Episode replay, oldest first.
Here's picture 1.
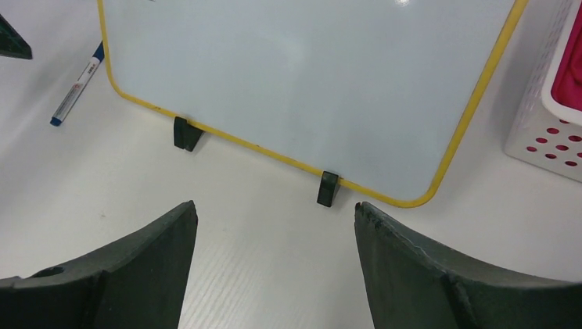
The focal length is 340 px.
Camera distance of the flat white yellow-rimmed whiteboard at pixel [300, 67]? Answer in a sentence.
The camera is 0.259 m from the flat white yellow-rimmed whiteboard at pixel [300, 67].

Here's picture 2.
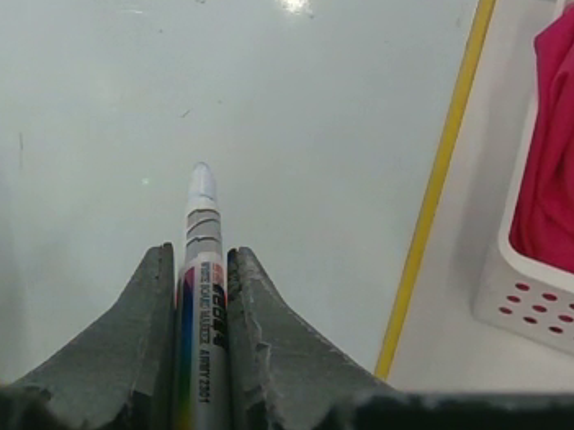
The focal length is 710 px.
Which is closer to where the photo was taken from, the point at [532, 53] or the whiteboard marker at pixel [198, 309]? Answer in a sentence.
The whiteboard marker at pixel [198, 309] sits closer.

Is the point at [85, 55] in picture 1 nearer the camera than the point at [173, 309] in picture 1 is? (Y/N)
N

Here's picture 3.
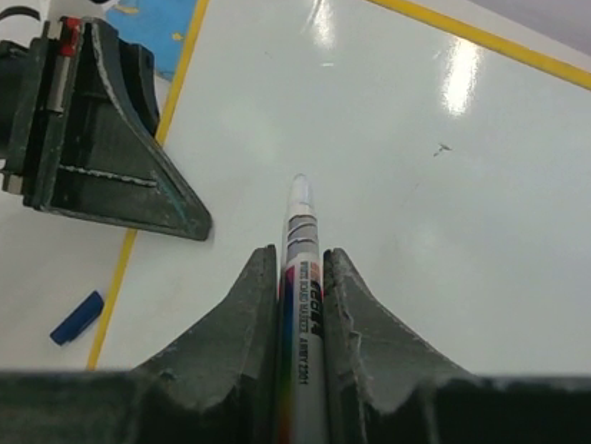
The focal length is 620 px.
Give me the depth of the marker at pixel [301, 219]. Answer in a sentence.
It's roughly 0.161 m from the lens.

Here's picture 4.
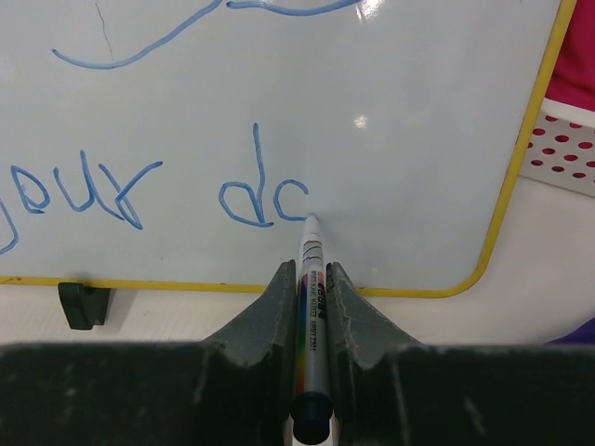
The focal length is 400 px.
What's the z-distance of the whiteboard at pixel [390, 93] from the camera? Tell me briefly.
0.183 m or so.

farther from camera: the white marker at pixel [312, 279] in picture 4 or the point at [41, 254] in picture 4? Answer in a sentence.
That would be the point at [41, 254] in picture 4.

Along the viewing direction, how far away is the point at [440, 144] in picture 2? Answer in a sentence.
The camera is 0.295 m from the point at [440, 144] in picture 2.

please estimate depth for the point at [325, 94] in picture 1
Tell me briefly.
Depth: 0.259 m.

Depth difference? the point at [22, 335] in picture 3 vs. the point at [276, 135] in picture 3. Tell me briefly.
Roughly 0.141 m farther from the camera.

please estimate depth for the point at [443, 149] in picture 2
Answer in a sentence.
It's 0.295 m away.

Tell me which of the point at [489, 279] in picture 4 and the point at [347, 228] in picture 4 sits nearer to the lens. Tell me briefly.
The point at [347, 228] in picture 4.

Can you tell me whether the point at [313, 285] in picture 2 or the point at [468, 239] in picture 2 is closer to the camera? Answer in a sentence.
It looks like the point at [313, 285] in picture 2 is nearer.

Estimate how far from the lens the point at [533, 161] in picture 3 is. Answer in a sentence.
It's roughly 0.234 m from the lens.

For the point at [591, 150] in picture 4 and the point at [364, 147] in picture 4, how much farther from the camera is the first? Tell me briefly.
Around 0.041 m, I think.

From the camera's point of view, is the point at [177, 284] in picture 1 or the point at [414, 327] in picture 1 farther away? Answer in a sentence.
The point at [177, 284] in picture 1 is the more distant one.

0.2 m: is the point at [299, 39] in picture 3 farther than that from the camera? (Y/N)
Y

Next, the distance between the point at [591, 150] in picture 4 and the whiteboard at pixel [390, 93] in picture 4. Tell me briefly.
approx 0.151 m

